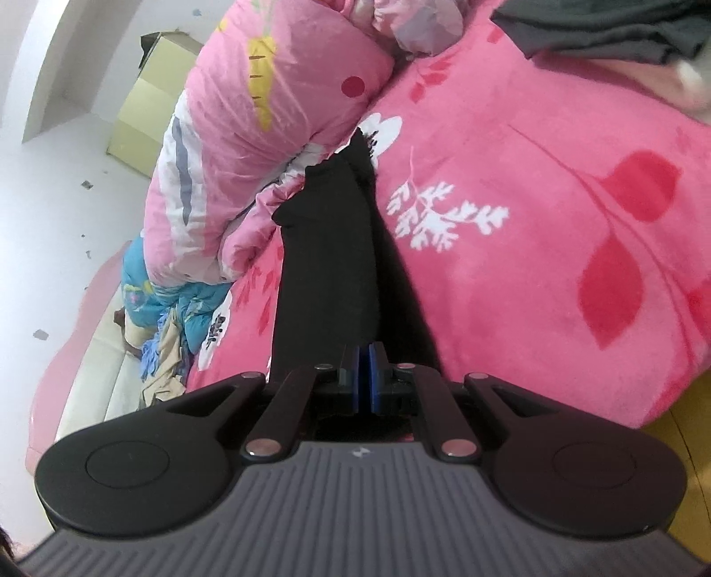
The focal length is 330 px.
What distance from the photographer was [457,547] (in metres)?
0.03

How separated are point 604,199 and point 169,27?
2.94 m

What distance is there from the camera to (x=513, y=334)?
0.566 feet

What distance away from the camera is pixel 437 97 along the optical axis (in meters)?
0.41

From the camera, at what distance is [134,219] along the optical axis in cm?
183.6

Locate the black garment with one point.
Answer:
(329, 249)

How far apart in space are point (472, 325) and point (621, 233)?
0.352ft

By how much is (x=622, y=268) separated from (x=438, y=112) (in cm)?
33.1

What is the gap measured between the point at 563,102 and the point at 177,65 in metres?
2.31

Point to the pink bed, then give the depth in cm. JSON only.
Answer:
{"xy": [556, 213], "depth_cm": 17.9}

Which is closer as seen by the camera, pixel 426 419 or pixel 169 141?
pixel 426 419

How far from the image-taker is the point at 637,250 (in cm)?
12.5

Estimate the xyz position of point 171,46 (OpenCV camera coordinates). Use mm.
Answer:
(-1247, -1487, 1534)

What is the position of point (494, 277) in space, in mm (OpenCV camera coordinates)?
(85, 3, 201)

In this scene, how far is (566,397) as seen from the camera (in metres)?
0.13

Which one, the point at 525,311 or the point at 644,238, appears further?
the point at 525,311

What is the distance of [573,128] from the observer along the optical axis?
0.629 ft

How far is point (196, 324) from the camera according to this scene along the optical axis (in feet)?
2.88
